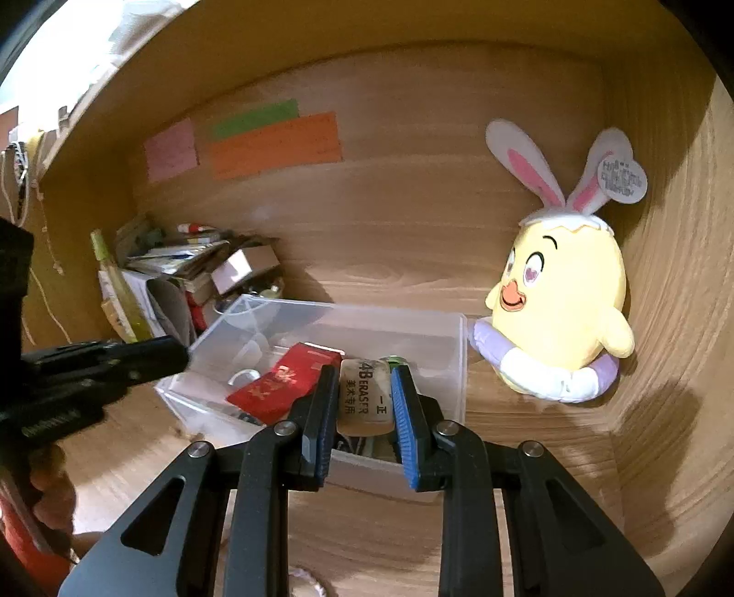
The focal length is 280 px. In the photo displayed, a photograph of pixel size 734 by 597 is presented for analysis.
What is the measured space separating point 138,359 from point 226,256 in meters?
0.257

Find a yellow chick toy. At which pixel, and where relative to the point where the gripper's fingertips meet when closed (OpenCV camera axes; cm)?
(567, 312), offset (15.7, -3.1, 4.7)

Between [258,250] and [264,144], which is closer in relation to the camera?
[264,144]

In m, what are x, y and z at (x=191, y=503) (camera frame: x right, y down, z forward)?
(-0.040, 0.047, 0.045)

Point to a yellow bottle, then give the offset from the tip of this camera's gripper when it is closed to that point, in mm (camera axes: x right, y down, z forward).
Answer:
[119, 294], offset (-369, -53, 184)

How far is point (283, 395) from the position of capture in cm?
24.1

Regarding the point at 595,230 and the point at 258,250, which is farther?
the point at 258,250

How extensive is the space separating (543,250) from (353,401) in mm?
192

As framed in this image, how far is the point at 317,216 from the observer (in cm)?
35.7

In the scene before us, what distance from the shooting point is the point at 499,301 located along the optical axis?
9.91 inches

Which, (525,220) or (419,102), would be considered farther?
(419,102)

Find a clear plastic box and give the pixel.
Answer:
(452, 367)

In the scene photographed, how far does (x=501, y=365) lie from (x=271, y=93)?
39.5 cm

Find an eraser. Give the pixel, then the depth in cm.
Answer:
(366, 396), 11.5 cm

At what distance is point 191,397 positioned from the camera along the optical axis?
0.206 metres

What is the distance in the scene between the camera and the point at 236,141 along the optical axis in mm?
320

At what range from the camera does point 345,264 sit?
385 mm

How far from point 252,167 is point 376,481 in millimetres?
391

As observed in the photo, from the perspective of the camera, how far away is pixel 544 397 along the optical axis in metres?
0.175

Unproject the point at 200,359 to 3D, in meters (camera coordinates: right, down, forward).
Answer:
(-0.168, 0.056, 0.257)

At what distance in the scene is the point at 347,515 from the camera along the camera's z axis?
0.178 meters
